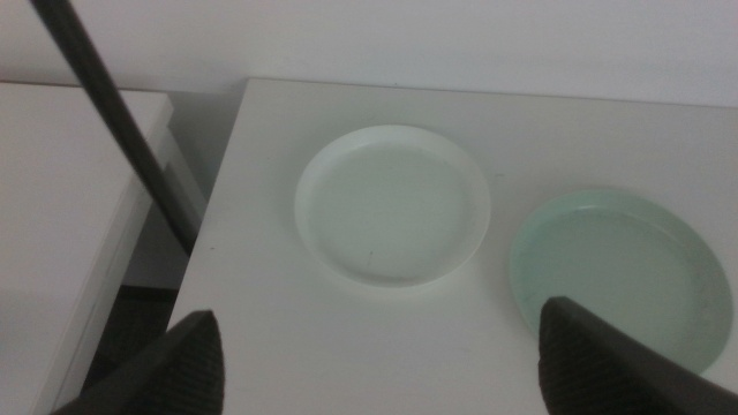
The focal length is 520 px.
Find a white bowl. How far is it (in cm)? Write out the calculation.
Position in the image: (392, 206)
Edge pixels: (294, 205), (489, 205)
Apparent size = 489 - 294 = 195 px
Physical size ≈ 19.3 cm
Depth = focal length · physical size / apparent size = 520 · 19.3 / 195 = 51.5 cm
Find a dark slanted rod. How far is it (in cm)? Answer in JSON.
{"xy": [115, 115], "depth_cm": 37.0}
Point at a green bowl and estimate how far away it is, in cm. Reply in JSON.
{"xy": [624, 274], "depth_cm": 48.6}
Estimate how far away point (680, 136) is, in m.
0.583
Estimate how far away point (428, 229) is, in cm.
51.1
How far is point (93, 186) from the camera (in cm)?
54.4
